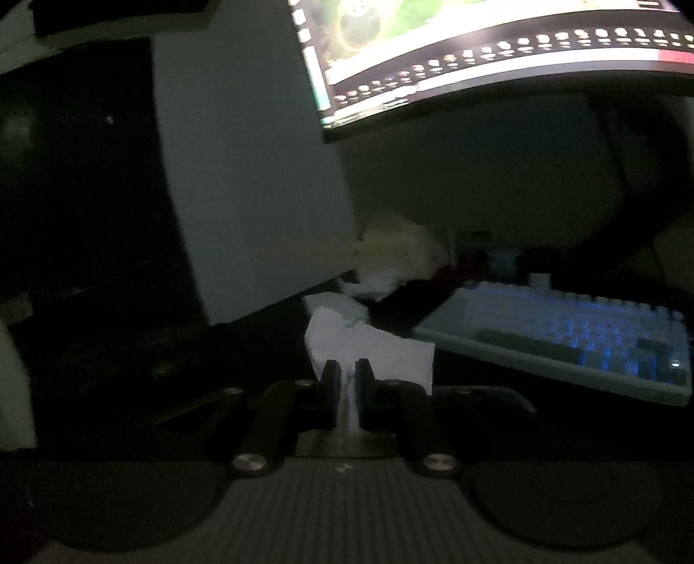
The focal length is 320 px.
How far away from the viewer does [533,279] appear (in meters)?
0.386

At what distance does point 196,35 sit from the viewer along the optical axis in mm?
805

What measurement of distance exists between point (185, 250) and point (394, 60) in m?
1.037

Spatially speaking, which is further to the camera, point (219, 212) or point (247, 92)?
point (219, 212)

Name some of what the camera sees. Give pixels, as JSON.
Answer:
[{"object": "tissue", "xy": [373, 347]}]

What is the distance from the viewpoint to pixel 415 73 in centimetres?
27.0

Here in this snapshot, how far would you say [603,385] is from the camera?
0.672ft

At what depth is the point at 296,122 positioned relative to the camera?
2.426 feet

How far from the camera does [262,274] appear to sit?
3.574ft

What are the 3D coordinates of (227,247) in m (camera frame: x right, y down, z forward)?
(-0.414, -0.160, 1.070)

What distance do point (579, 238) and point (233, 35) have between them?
1124 millimetres

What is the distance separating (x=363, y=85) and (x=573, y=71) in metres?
0.231

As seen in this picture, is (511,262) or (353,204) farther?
(353,204)

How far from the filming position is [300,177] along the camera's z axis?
807mm

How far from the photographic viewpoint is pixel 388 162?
0.616 m

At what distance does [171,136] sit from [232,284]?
59.0cm

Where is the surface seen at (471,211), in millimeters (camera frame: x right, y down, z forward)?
(223, -147, 536)

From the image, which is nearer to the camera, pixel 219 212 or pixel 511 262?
pixel 511 262
